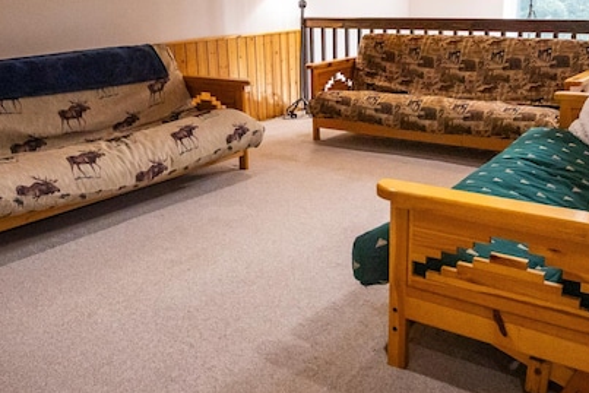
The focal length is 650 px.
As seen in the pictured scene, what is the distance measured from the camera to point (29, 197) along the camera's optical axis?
9.36 feet

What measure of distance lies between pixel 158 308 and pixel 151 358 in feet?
1.10

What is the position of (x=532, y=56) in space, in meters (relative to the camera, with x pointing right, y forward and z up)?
(1.58, 4.24, 0.93)

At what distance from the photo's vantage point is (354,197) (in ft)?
11.6

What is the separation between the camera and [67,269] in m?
2.78

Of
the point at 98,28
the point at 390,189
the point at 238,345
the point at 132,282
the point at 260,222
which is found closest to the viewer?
the point at 390,189

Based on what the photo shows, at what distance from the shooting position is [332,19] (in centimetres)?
550

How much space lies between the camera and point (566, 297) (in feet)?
5.25

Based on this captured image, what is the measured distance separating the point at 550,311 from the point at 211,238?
5.77 feet

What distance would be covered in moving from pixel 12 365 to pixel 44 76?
2005mm

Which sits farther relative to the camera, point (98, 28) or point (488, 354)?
point (98, 28)

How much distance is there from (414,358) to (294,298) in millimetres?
570

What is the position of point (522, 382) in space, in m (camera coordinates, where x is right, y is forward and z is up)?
(0.66, 1.89, -0.54)

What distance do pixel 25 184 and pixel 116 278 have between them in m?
0.62

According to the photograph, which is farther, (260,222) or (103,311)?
(260,222)

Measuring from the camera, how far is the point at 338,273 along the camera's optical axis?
2.63 metres

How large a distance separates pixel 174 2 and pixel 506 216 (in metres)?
3.73

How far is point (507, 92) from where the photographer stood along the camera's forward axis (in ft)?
14.1

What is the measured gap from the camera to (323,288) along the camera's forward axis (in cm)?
251

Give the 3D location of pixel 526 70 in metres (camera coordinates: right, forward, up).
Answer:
(1.55, 4.25, 0.84)

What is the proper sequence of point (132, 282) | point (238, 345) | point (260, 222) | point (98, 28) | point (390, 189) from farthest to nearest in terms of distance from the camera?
point (98, 28), point (260, 222), point (132, 282), point (238, 345), point (390, 189)

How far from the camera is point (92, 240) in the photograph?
122 inches

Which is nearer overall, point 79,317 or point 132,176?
point 79,317
